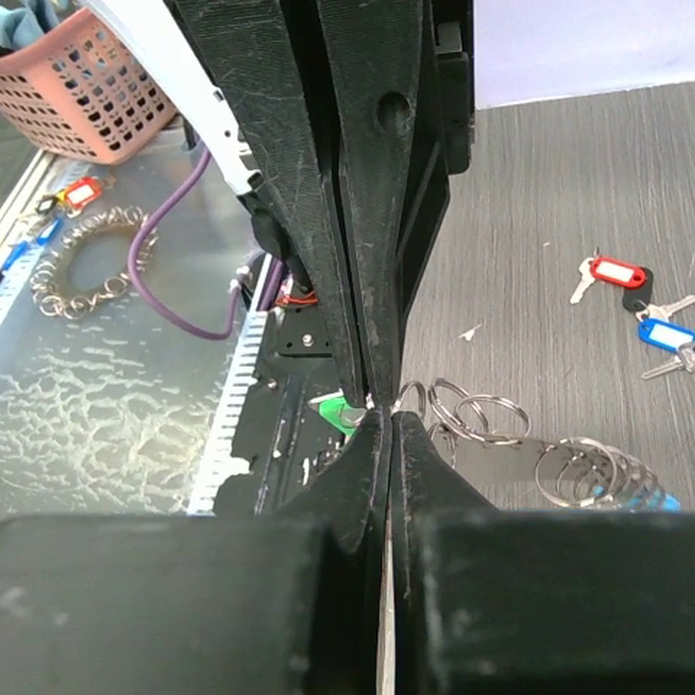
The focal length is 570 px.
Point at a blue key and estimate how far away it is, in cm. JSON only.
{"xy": [655, 332], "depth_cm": 46.2}
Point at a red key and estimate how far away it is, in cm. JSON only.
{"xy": [605, 268], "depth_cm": 50.6}
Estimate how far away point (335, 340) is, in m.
0.16
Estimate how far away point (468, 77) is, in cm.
15.4
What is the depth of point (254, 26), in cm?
11.6
